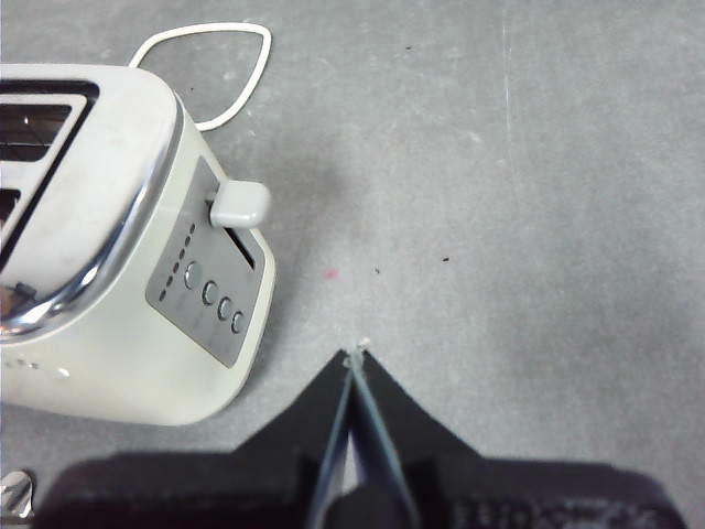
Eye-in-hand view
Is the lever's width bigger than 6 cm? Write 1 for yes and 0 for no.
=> 0
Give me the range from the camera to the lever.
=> 26 cm
